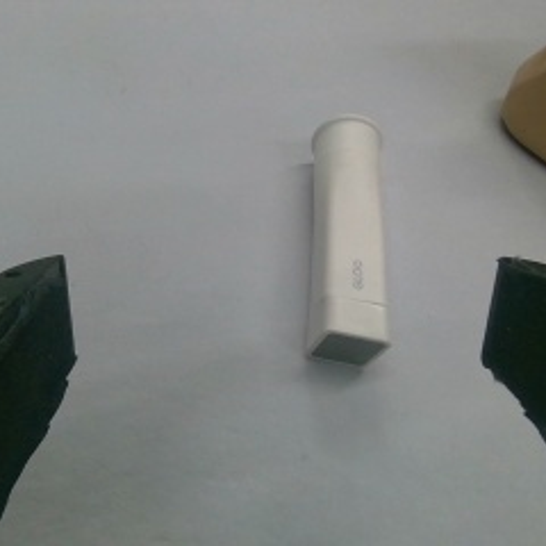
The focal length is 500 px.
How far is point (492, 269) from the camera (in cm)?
18.7
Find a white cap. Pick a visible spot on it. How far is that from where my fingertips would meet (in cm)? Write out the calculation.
Where the fingertips would meet: pixel (271, 281), depth ≈ 11.2 cm
White cap: pixel (349, 244), depth ≈ 15.3 cm
Ahead = object depth - fingertip depth = 15.3 - 11.2 = 4.1 cm
Right of the fingertips ≈ 2.8 cm
Down from the fingertips ≈ -1.1 cm
Straight-line distance = sqrt(ahead^2 + right^2 + down^2) = sqrt(4.1^2 + 2.8^2 + (-1.1)^2) = 5.1 cm
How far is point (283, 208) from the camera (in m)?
0.185
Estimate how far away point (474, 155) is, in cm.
22.5
